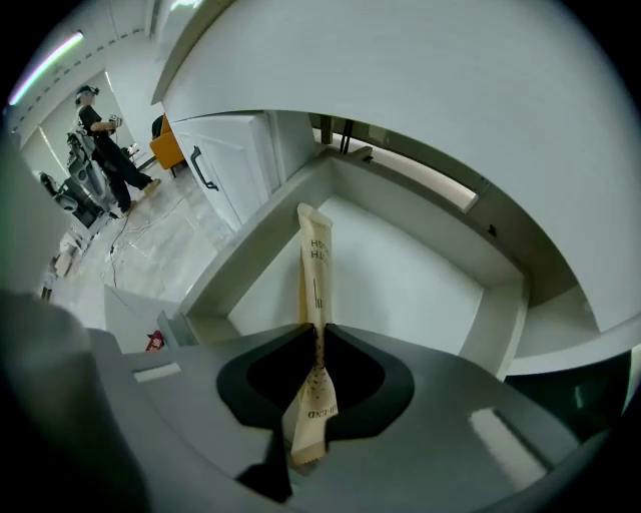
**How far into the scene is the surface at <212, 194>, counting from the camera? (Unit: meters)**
0.43

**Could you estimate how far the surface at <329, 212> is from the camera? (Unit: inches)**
7

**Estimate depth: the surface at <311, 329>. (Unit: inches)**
4

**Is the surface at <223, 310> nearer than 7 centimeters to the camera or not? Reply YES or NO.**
NO.

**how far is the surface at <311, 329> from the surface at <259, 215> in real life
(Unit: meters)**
0.11

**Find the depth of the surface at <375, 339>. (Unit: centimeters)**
8

